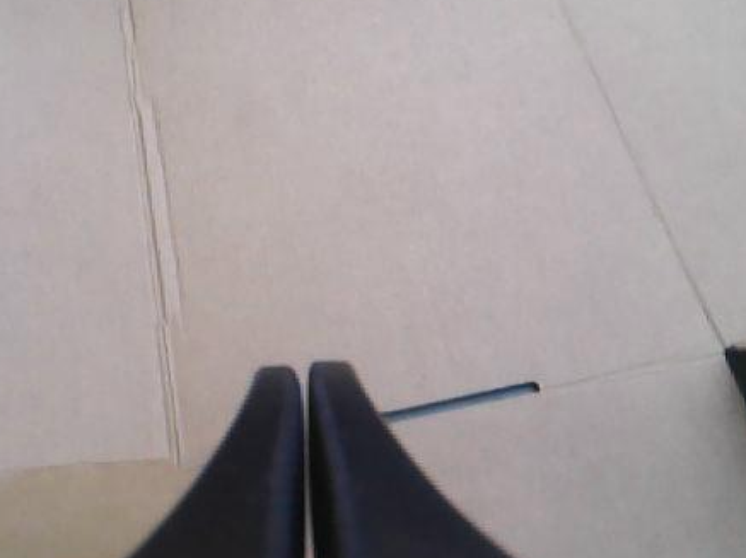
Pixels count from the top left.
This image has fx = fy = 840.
How far is the fingertip position from the board @ column 316, row 128? Roughly is fine.
Answer: 8 in
